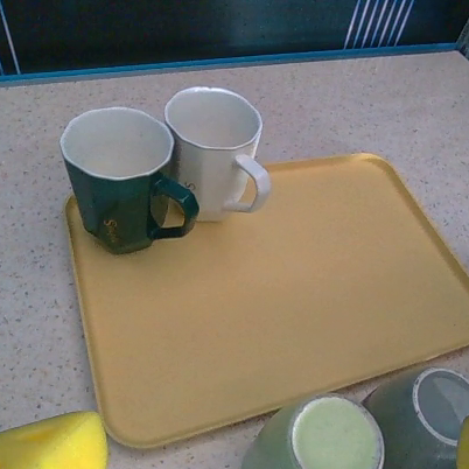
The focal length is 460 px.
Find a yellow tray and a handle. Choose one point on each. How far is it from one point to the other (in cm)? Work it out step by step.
Yellow tray: pixel (329, 289), depth ≈ 44.7 cm
Handle: pixel (257, 173), depth ≈ 37.5 cm
Offset across the image ≈ 12.0 cm
Depth offset = 44.7 − 37.5 = 7.2 cm
Total distance = √(offset across the image² + depth offset²) = √(12.0² + 7.2²) = 14.0 cm
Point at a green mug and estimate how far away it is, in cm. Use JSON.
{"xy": [312, 466], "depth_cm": 24.9}
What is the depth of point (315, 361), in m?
0.399
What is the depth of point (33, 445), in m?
0.074
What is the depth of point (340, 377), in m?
0.395
